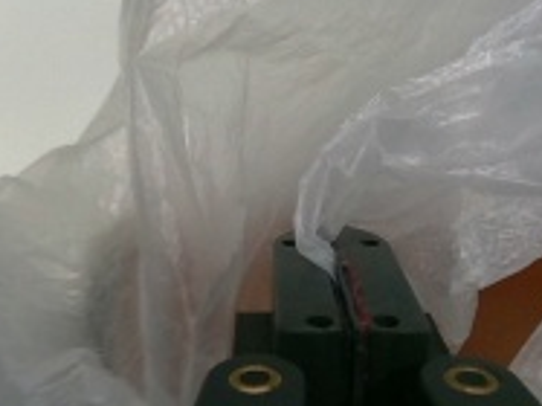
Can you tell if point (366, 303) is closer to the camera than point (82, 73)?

yes

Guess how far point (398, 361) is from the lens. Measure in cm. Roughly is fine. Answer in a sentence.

Point (398, 361) lies at roughly 8 centimeters from the camera.

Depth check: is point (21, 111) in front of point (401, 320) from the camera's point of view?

no

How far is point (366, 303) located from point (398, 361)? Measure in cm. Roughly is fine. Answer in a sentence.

Point (398, 361) lies at a distance from point (366, 303) of about 1 centimeter.

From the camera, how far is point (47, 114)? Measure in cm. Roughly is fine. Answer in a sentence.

Relative to the camera, point (47, 114) sits at a depth of 23 centimeters.

